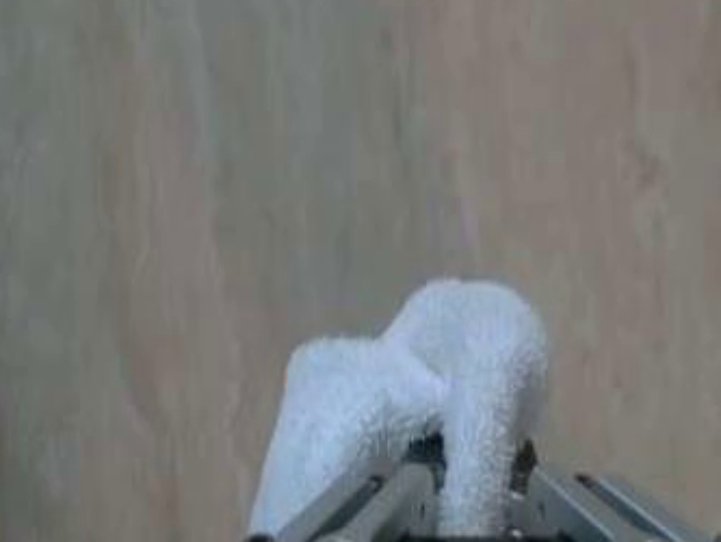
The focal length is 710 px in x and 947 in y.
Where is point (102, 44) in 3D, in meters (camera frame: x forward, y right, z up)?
(0.370, -0.131, 0.088)

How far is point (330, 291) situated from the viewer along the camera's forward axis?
35.2 centimetres

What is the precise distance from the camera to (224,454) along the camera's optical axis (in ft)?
1.184

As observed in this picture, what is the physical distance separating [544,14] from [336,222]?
12.8 centimetres

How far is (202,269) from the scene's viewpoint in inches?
14.26

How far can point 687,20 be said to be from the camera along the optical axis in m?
0.320

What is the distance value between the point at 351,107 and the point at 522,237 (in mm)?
98

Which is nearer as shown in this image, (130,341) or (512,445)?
(512,445)

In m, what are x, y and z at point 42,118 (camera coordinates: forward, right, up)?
(0.375, -0.163, 0.060)

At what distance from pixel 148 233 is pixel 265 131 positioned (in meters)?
0.071

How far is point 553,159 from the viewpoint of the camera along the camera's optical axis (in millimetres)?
333

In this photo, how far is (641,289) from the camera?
1.071 feet

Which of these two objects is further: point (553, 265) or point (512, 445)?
point (553, 265)

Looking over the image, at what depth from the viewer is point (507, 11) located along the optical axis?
33.5 cm

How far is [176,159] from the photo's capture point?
364mm

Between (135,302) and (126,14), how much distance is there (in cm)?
11.1

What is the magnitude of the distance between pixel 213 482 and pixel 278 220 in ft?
0.339

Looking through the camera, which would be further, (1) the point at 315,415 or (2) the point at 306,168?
(2) the point at 306,168

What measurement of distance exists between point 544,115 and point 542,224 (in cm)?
4.0

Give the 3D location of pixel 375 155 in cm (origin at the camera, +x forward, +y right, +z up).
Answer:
(34.7, 0.8, 4.3)

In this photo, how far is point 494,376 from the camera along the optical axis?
0.599ft
